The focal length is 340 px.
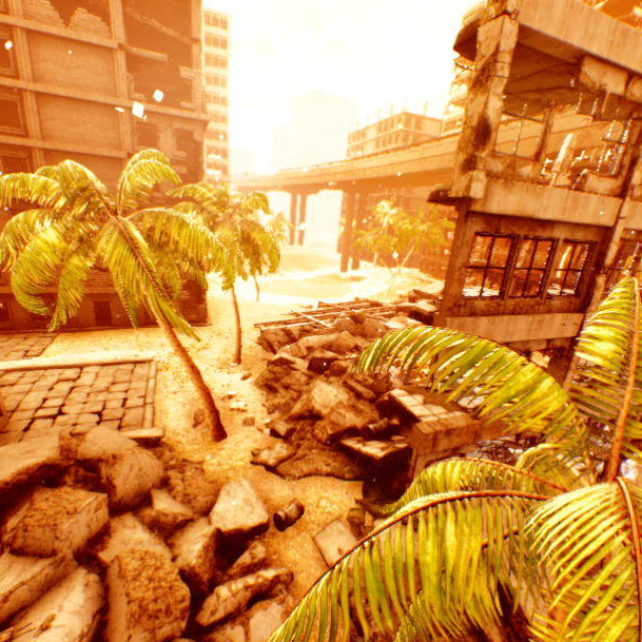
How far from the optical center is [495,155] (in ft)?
22.8

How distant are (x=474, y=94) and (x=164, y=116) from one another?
23.7 meters

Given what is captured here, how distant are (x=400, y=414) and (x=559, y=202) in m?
9.73

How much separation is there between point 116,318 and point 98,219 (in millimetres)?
16224

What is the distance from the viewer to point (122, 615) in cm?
607

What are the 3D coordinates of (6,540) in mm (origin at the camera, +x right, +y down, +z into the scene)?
(-6621, 4622, 6964)

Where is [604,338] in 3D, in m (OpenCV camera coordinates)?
(3.07, 0.20, 3.70)

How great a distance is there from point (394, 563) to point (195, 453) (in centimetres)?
1207

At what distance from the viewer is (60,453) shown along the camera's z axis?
8870mm

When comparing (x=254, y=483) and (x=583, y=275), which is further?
(x=254, y=483)

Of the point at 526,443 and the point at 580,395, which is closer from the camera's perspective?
the point at 580,395

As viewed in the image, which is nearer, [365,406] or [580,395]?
[580,395]

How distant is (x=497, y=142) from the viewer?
33.3 m

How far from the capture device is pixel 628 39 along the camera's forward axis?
7.20 meters

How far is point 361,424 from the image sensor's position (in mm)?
14056

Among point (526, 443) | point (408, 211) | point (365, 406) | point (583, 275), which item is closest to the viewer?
point (583, 275)

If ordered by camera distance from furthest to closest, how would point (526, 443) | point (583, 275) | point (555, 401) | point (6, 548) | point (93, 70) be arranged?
point (93, 70)
point (526, 443)
point (583, 275)
point (6, 548)
point (555, 401)

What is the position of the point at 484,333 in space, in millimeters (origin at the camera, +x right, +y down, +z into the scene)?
(3967, 309, 8250)

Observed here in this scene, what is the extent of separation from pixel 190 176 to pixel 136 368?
72.3 ft

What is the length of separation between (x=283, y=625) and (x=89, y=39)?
29.7m

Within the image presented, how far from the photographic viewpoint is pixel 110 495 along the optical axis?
350 inches

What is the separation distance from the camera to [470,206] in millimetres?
6966

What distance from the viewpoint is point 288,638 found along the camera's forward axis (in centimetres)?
278
